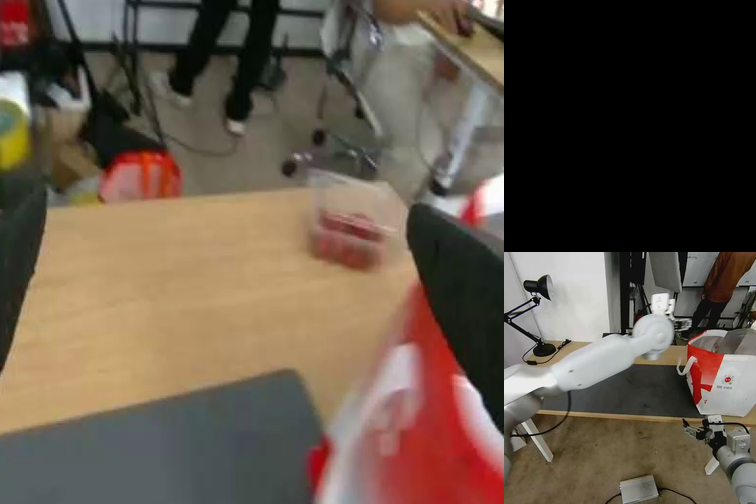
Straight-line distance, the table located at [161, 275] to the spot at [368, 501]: thirty-five centimetres.
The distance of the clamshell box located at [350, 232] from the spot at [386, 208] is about eight centimetres.
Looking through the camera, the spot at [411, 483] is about twenty-eight centimetres away.
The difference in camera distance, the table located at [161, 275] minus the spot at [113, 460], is sixteen centimetres.
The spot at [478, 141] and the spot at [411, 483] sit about one hundred forty-eight centimetres from each other.
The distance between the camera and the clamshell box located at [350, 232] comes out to sixty-nine centimetres.
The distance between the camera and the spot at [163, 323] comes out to fifty-five centimetres.
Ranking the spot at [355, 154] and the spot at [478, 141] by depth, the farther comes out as the spot at [355, 154].
